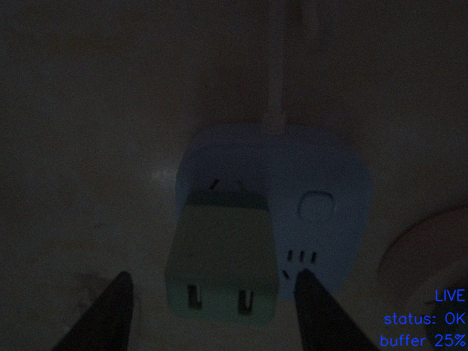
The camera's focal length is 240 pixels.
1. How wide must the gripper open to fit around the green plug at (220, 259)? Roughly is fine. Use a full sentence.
The span of the green plug at (220, 259) from edge to edge is 39 mm.
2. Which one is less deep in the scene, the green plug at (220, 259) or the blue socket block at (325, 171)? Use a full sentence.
Out of the green plug at (220, 259) and the blue socket block at (325, 171), closest to the camera is the green plug.
